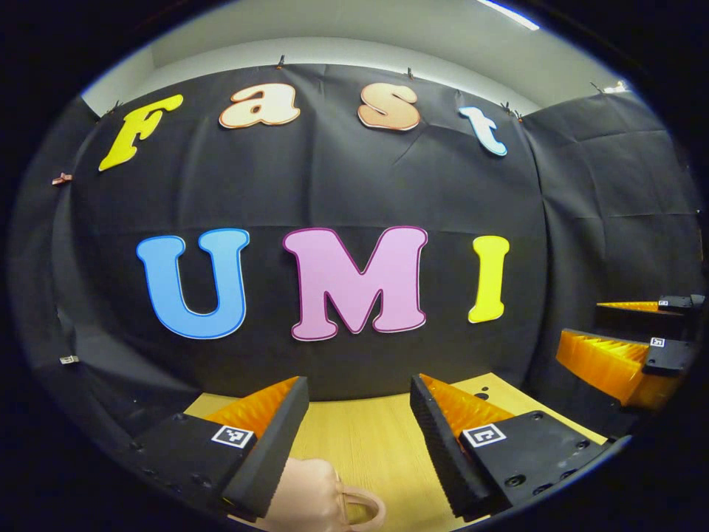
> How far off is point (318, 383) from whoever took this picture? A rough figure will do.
0.63 m.
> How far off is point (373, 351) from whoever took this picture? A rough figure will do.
0.63 m.
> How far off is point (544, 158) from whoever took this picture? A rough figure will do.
0.68 m.
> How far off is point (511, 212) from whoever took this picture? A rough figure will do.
0.68 m.
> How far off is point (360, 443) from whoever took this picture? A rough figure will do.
0.46 m.
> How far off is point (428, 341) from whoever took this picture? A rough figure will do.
0.65 m.
